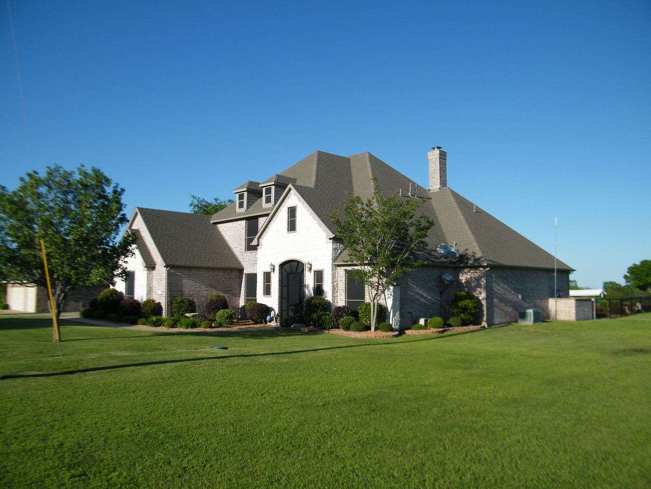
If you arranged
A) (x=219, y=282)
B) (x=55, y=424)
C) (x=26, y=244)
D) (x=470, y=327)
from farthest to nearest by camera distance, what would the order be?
(x=219, y=282), (x=470, y=327), (x=26, y=244), (x=55, y=424)

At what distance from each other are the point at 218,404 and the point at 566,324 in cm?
2217

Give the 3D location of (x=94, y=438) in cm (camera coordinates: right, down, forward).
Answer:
(-301, 253, 649)

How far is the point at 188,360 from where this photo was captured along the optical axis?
1273 centimetres

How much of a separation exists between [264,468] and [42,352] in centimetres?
1055

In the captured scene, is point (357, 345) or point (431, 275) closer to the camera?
point (357, 345)

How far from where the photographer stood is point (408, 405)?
8.38m

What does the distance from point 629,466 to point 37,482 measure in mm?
6515

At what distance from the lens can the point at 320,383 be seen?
32.9 feet

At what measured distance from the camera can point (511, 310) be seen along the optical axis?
1005 inches

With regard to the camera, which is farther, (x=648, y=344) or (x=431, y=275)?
(x=431, y=275)

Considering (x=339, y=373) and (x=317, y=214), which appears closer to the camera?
(x=339, y=373)

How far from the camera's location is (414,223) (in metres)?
20.8

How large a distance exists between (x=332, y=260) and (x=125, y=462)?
1747 cm

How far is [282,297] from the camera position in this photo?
26.1 metres

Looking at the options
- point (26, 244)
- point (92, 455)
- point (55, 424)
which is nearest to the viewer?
point (92, 455)

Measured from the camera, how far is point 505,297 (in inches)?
992

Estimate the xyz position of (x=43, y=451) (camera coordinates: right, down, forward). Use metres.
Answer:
(-3.40, 2.49, 5.98)

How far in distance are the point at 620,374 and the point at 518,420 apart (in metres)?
5.17

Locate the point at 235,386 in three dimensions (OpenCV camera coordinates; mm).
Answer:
(-1749, 2745, 9625)

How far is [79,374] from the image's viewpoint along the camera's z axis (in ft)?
34.8

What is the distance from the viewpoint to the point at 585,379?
10586 mm

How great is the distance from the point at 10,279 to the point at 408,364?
13011 millimetres
